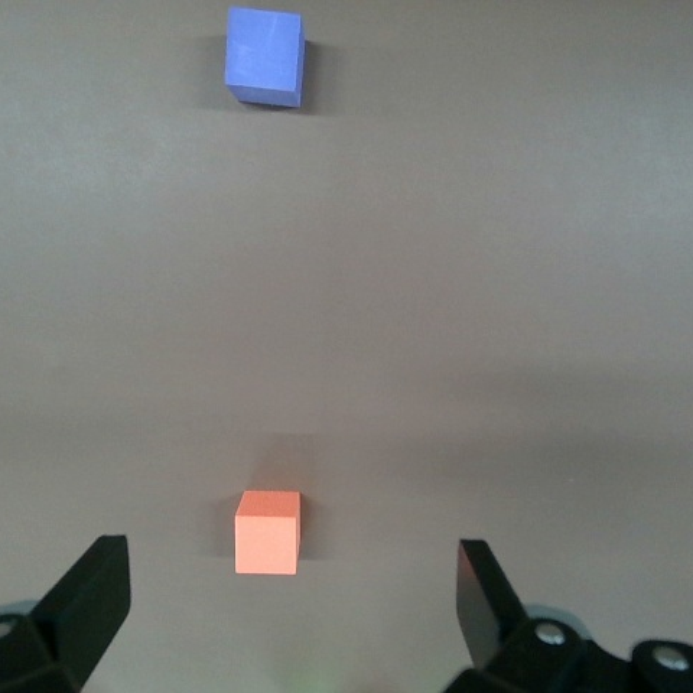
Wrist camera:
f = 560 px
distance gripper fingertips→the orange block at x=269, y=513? 40.4 cm.
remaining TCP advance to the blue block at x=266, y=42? 32.9 cm.
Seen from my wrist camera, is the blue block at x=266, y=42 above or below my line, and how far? 27.6 cm up.
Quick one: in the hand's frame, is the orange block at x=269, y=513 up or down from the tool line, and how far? 14.6 cm down.
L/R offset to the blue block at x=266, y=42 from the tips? 4.3 cm left.
